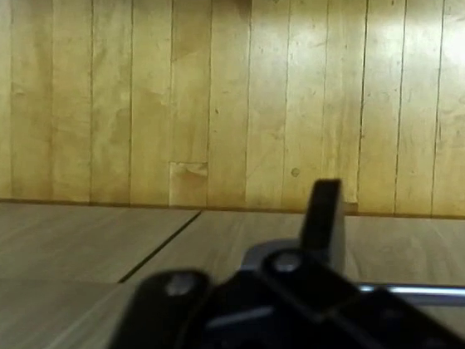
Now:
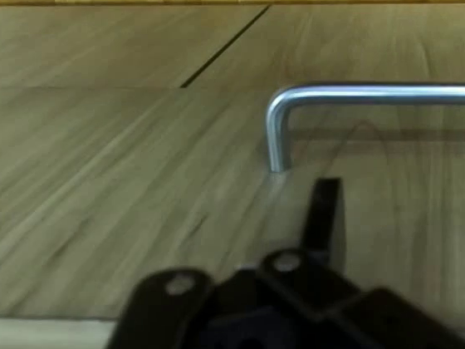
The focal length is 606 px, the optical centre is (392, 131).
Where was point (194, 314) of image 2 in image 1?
on the gripper
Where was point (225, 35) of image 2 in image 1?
[154, 239]
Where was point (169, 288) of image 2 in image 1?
on the gripper
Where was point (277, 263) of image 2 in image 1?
on the gripper
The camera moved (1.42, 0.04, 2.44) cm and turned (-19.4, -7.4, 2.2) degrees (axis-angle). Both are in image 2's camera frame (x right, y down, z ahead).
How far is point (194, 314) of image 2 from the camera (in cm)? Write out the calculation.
Match in image 1: it moves with the camera, so can't triangulate
Depth: about 9.8 cm
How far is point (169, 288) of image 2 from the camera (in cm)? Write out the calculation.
Match in image 1: it moves with the camera, so can't triangulate
Depth: about 10.5 cm
